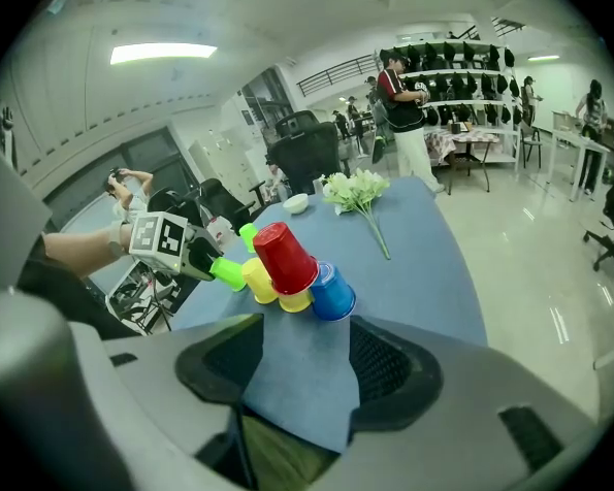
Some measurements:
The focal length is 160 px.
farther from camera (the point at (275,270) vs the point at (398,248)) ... The point at (398,248).
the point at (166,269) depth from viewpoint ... 19.9 cm.
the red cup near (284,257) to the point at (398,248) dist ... 23.7 cm.
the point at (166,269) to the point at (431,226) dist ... 51.3 cm.
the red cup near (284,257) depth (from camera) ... 17.9 cm.
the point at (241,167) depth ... 285.4 cm.
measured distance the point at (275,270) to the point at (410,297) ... 20.4 cm.
